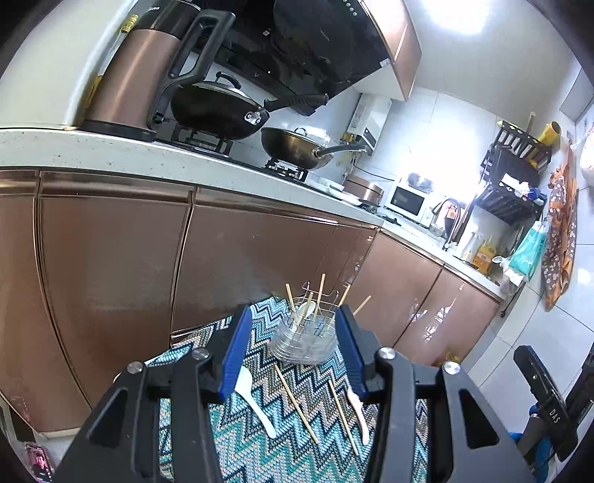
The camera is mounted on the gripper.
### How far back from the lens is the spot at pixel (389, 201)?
174.5 cm or so.

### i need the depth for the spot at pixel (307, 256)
75.1 cm from the camera.

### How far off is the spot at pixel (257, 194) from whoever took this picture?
Roughly 44.1 cm.

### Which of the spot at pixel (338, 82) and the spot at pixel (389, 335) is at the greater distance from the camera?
The spot at pixel (389, 335) is farther.

